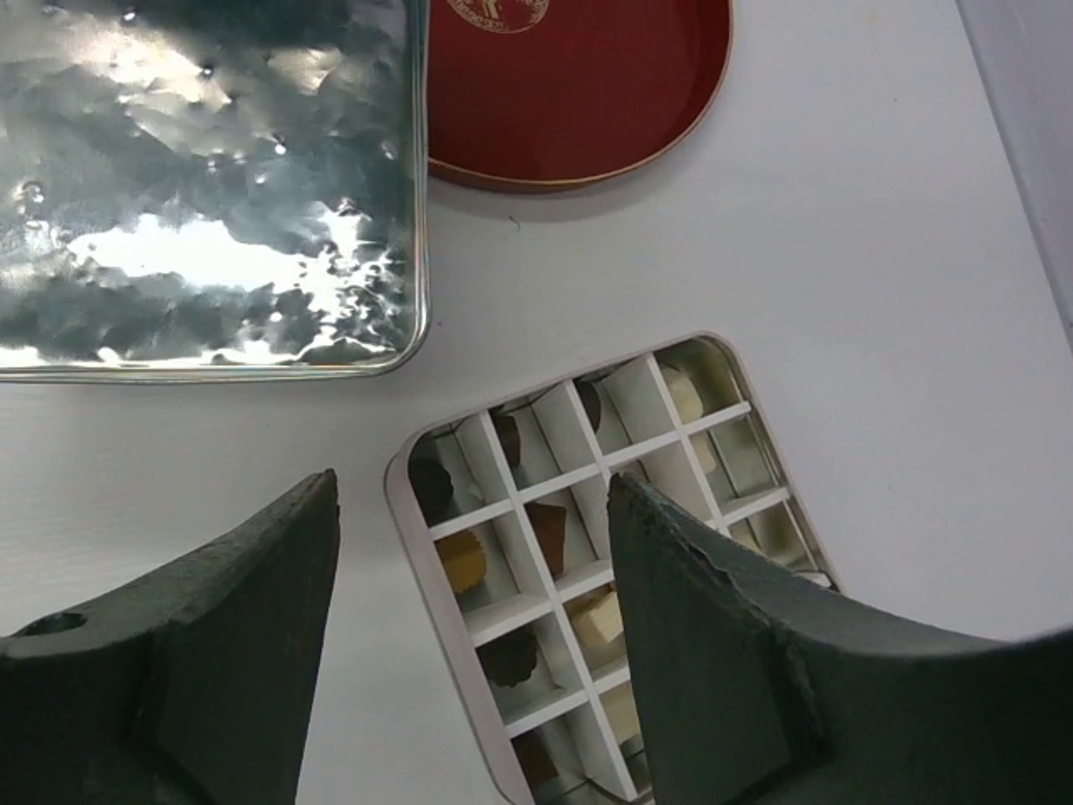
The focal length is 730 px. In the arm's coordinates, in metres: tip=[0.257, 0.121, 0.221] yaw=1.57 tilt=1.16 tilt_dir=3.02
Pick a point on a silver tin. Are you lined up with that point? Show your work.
Silver tin: pixel (114, 197)
Going straight down, the gripper lands at: (357, 549)
Gap right in the image ≈ -0.096 m
Gap up in the image ≈ 0.101 m
Image right, in the arm's axes = (cos(yaw), sin(yaw)) = (cos(1.57), sin(1.57)) = (0.001, 1.000)
Image up, in the arm's axes = (-sin(yaw), cos(yaw)) = (-1.000, 0.001)
Move = gap right * image right + gap up * image up = -0.096 * (0.001, 1.000) + 0.101 * (-1.000, 0.001) = (-0.101, -0.096) m
Goal = tip + move = (0.257, 0.121) + (-0.101, -0.096) = (0.156, 0.025) m
Length of the move = sqrt((-0.101)^2 + (-0.096)^2) = 0.139 m
Lined up (within 0.02 m)? 0.139 >= 0.02, so no
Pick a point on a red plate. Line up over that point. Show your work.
Red plate: pixel (574, 83)
Going straight down, the gripper lands at: (357, 549)
Gap right in the image ≈ 0.119 m
Gap up in the image ≈ 0.283 m
Image right, in the arm's axes = (cos(yaw), sin(yaw)) = (cos(1.57), sin(1.57)) = (0.001, 1.000)
Image up, in the arm's axes = (-sin(yaw), cos(yaw)) = (-1.000, 0.001)
Move = gap right * image right + gap up * image up = 0.119 * (0.001, 1.000) + 0.283 * (-1.000, 0.001) = (-0.283, 0.119) m
Goal = tip + move = (0.257, 0.121) + (-0.283, 0.119) = (-0.026, 0.240) m
Length of the move = sqrt((-0.283)^2 + 0.119^2) = 0.307 m
Lined up to begin with (within 0.02 m)? 0.307 >= 0.02, so no
